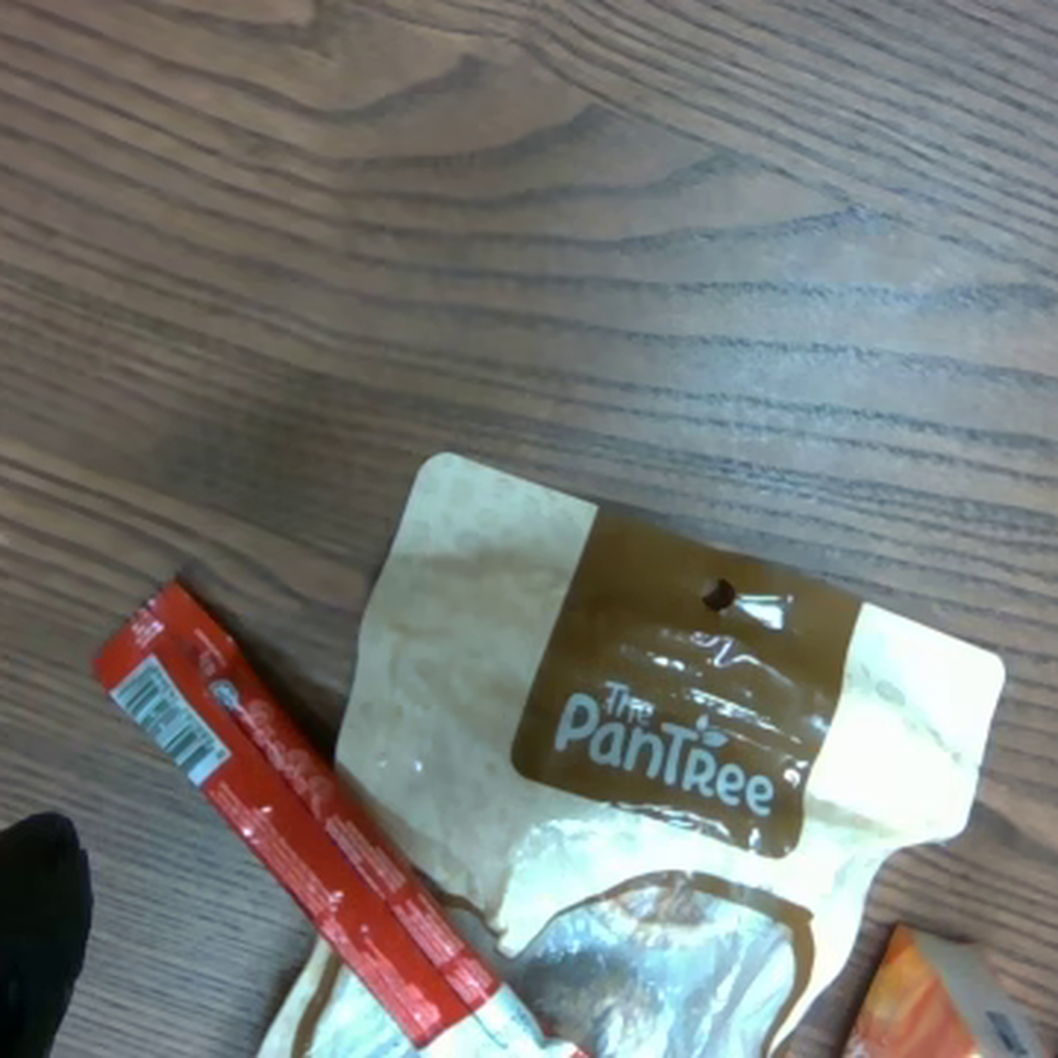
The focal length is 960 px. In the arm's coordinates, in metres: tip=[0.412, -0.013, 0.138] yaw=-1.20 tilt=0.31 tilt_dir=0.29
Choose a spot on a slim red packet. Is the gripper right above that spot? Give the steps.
Slim red packet: at (177, 677)
Where the gripper would land: (556, 594)
Offset right in the image ~ -0.092 m
Offset up in the image ~ -0.023 m
Image right, in the arm's axes = (cos(yaw), sin(yaw)) = (cos(-1.20), sin(-1.20)) = (0.362, -0.932)
Image up, in the arm's axes = (-sin(yaw), cos(yaw)) = (0.932, 0.362)
Move = offset right * image right + offset up * image up = -0.092 * (0.362, -0.932) + (-0.023) * (0.932, 0.362) = (-0.055, 0.077) m
New position = tip + move = (0.412, -0.013) + (-0.055, 0.077) = (0.357, 0.064) m
Distance to move = sqrt((-0.055)**2 + 0.077**2) = 0.095 m
Lined up (within 0.02 m)? 0.095 >= 0.02, so no
